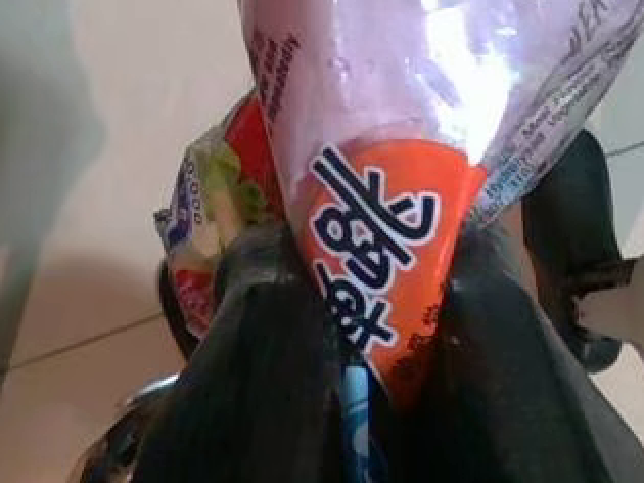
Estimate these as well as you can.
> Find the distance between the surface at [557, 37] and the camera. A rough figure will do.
7 cm
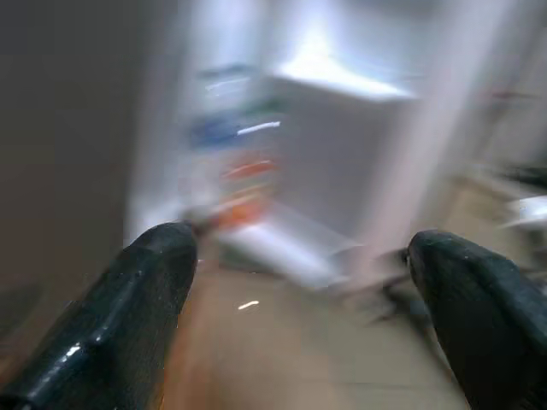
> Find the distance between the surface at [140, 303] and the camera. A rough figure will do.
7 cm
